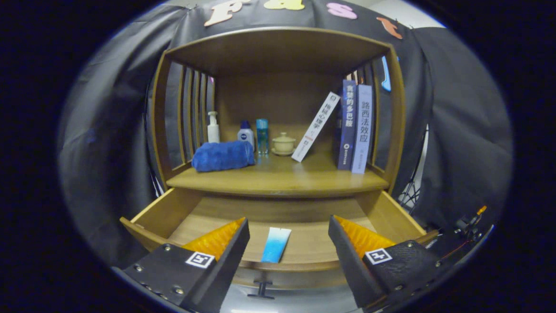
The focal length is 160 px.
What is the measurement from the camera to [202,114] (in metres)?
0.505

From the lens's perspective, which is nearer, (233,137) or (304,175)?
(304,175)

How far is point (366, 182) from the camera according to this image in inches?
12.17

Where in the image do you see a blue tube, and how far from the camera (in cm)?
(275, 245), 26.9 cm

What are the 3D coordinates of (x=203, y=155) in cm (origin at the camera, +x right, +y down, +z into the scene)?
(-20.3, -0.6, 38.8)

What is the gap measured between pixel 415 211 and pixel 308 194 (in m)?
1.278

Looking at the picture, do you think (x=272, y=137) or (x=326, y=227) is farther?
(x=272, y=137)

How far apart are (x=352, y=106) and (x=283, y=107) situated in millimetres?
312

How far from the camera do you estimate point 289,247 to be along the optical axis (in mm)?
269

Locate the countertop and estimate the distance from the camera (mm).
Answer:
(285,178), 361 mm

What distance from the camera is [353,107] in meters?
0.347

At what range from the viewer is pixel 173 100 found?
592mm

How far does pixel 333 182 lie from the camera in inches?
12.88

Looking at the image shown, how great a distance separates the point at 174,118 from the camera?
615 mm

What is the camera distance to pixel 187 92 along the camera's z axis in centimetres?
39.7

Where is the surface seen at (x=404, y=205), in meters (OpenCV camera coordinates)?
(1.076, 0.473, 0.947)

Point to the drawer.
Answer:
(156, 209)

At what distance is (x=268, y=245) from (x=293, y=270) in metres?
0.154

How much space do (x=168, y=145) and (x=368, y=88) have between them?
2.745 ft

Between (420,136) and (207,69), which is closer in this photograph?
(207,69)
